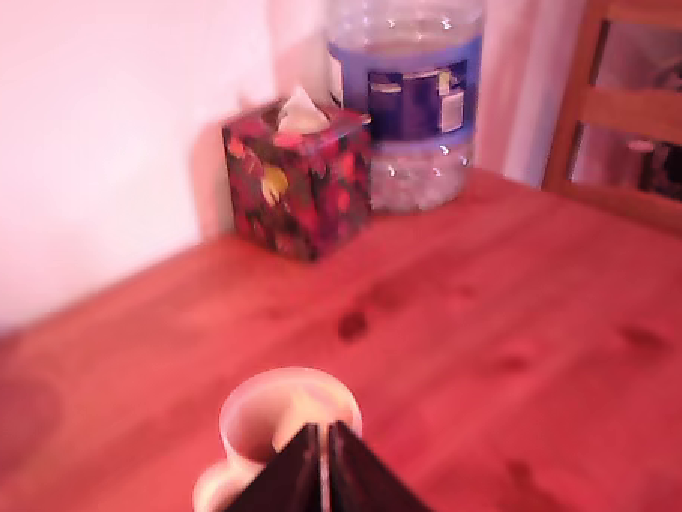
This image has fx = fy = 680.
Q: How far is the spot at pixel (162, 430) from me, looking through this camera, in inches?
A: 19.3 inches
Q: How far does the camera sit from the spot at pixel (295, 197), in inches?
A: 25.1 inches
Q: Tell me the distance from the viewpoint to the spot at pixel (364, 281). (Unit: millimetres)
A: 641 millimetres
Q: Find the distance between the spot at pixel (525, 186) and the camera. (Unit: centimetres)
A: 78.2 centimetres
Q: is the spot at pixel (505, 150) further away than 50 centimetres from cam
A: yes
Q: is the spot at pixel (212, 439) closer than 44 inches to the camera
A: yes
